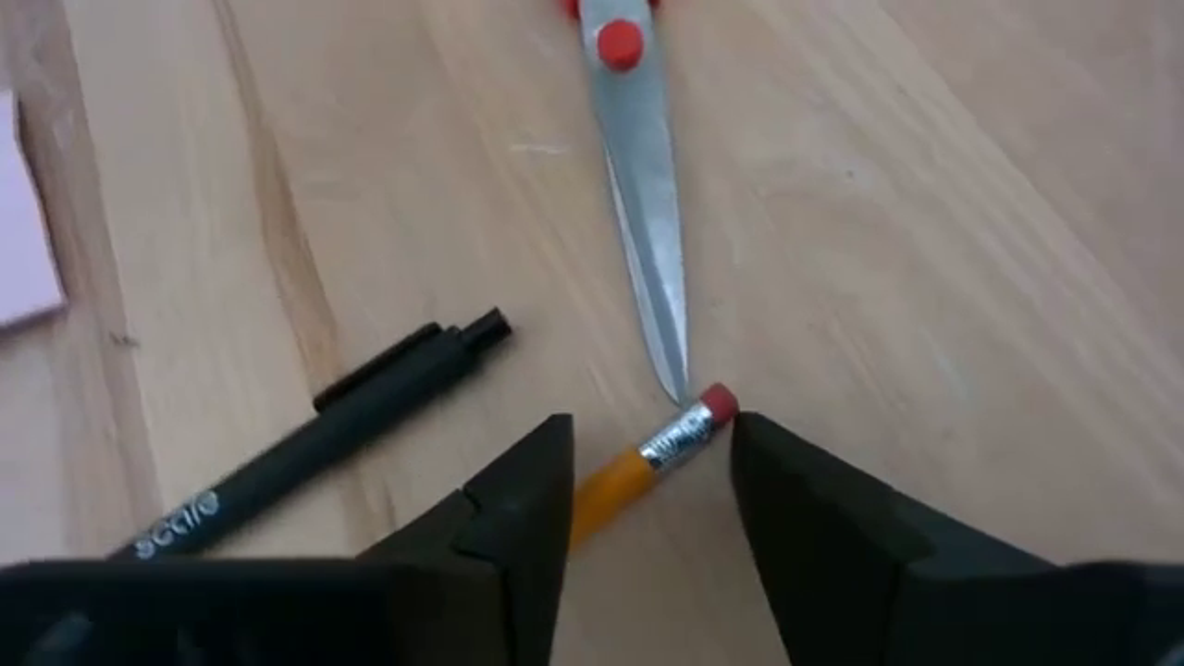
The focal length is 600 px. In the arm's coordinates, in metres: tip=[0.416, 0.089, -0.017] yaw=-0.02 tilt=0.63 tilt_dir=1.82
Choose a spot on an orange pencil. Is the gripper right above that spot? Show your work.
Orange pencil: pixel (626, 476)
Spot straight below the gripper: (652, 437)
Offset right in the picture ~ -0.004 m
Offset up in the picture ~ -0.007 m
Picture right, in the arm's axes = (cos(yaw), sin(yaw)) = (cos(-0.02), sin(-0.02)) = (1.000, -0.020)
Picture up, in the arm's axes = (-sin(yaw), cos(yaw)) = (0.020, 1.000)
Move = offset right * picture right + offset up * picture up = -0.004 * (1.000, -0.020) + (-0.007) * (0.020, 1.000) = (-0.004, -0.007) m
Goal = tip + move = (0.416, 0.089) + (-0.004, -0.007) = (0.412, 0.082) m
Length of the move = sqrt((-0.004)**2 + (-0.007)**2) = 0.008 m
Lined up (within 0.02 m)? 0.008 < 0.02, so yes
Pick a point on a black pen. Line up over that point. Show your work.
Black pen: pixel (296, 470)
Spot straight below the gripper: (652, 437)
Offset right in the picture ~ -0.061 m
Offset up in the picture ~ -0.007 m
Picture right, in the arm's axes = (cos(yaw), sin(yaw)) = (cos(-0.02), sin(-0.02)) = (1.000, -0.020)
Picture up, in the arm's axes = (-sin(yaw), cos(yaw)) = (0.020, 1.000)
Move = offset right * picture right + offset up * picture up = -0.061 * (1.000, -0.020) + (-0.007) * (0.020, 1.000) = (-0.061, -0.006) m
Goal = tip + move = (0.416, 0.089) + (-0.061, -0.006) = (0.355, 0.083) m
Length of the move = sqrt((-0.061)**2 + (-0.006)**2) = 0.061 m
Lined up to begin with (within 0.02 m)? 0.061 >= 0.02, so no
